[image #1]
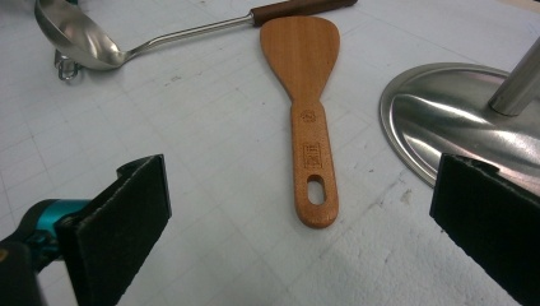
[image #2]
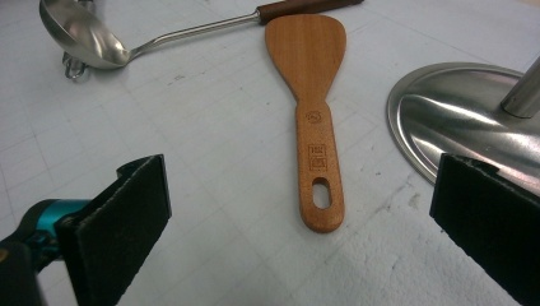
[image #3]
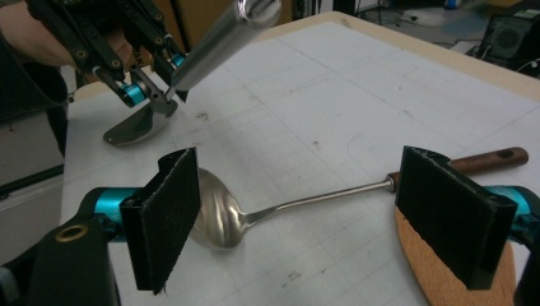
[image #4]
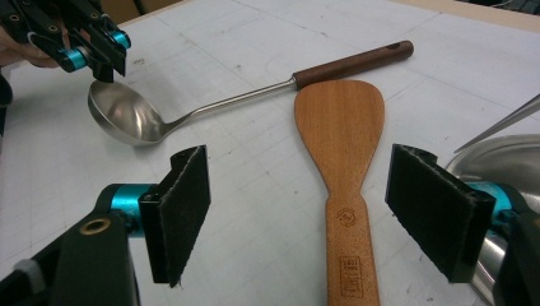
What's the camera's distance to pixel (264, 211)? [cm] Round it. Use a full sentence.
The range from the camera to pixel (264, 211) is 19 centimetres.
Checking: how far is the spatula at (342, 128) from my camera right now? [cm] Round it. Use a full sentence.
Measured from the camera, the spatula at (342, 128) is 22 centimetres away.
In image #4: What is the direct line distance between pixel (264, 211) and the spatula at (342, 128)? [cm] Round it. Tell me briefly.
Straight-line distance, pixel (264, 211) to the spatula at (342, 128): 9 centimetres.
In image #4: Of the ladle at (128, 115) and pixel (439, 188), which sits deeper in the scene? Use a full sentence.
Between the ladle at (128, 115) and pixel (439, 188), the object deeper in the scene is the ladle at (128, 115).
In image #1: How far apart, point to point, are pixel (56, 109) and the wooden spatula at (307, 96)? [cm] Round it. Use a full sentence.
Measured in 3D, the distance from pixel (56, 109) to the wooden spatula at (307, 96) is 20 centimetres.
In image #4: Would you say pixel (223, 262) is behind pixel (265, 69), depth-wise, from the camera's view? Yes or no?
no
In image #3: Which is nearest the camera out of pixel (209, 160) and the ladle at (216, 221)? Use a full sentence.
Comparing pixel (209, 160) and the ladle at (216, 221), the smaller distance from the camera belongs to the ladle at (216, 221).
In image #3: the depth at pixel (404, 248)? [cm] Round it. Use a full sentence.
From the lens, pixel (404, 248) is about 20 centimetres away.
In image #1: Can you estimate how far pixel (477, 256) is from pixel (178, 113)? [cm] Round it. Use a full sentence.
The estimated distance from pixel (477, 256) to pixel (178, 113) is 20 centimetres.
